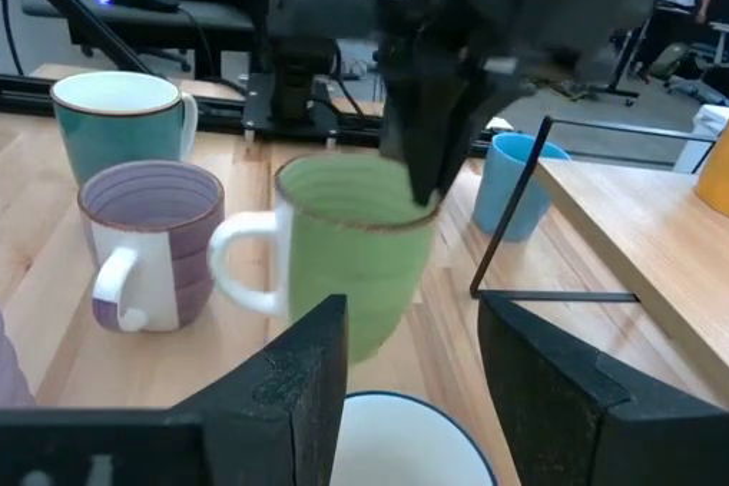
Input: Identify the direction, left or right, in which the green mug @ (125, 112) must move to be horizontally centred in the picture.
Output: right
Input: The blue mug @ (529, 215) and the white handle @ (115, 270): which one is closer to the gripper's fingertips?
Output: the white handle
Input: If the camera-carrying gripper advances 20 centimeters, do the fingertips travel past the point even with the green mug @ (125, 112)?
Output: no
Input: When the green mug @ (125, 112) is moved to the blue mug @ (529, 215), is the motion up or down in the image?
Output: down
